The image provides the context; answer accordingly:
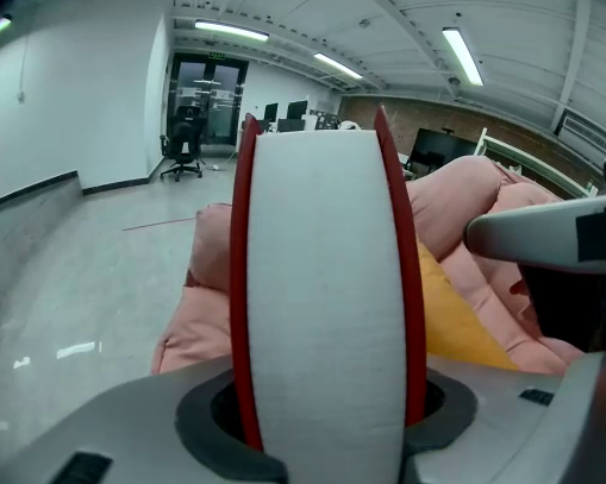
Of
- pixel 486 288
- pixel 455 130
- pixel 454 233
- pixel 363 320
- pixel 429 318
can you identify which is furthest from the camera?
pixel 455 130

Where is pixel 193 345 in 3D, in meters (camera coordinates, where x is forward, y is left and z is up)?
(0.252, 0.188, -0.168)

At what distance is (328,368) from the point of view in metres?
0.06

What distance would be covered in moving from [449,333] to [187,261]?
4.191 ft

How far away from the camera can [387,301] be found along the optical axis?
61mm

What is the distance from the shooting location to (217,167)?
10.420ft

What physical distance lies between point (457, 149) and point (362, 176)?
3.88m

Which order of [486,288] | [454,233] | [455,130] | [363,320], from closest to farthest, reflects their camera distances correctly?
[363,320], [486,288], [454,233], [455,130]

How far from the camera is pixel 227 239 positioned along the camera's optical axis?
0.30m

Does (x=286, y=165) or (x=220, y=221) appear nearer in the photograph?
(x=286, y=165)

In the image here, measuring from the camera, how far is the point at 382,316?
59mm

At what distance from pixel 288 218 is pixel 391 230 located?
0.04 metres

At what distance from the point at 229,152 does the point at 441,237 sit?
17.222 feet

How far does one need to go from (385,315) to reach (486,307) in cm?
32.0

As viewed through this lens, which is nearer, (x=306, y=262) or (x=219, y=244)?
(x=306, y=262)

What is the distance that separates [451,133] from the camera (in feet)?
8.33

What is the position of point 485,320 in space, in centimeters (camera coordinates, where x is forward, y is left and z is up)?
(18.8, -29.5, -12.4)

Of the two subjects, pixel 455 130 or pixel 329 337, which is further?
pixel 455 130

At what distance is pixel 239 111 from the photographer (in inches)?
163.54

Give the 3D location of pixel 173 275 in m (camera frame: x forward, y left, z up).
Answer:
(0.930, 0.758, -0.177)

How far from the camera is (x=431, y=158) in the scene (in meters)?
2.79

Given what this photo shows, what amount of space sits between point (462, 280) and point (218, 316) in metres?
0.45

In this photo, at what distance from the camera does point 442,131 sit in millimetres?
2823
